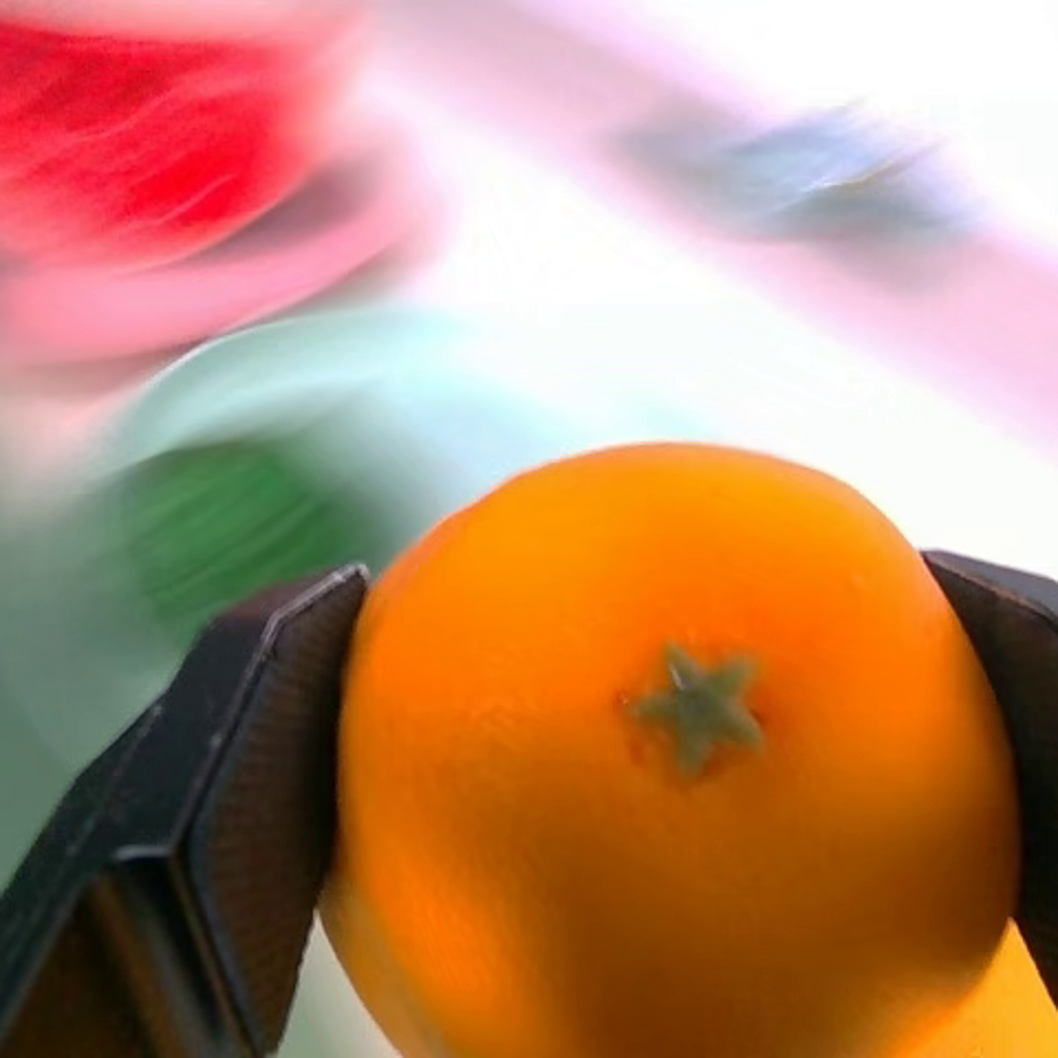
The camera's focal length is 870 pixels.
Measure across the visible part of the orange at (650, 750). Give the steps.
Real size: about 6.0 cm
Edges: (340, 750), (1008, 750)
Size in pixels = 1008 - 340 = 668 px
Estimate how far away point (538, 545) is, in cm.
8.2
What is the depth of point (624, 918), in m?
0.067
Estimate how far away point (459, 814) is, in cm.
7.1
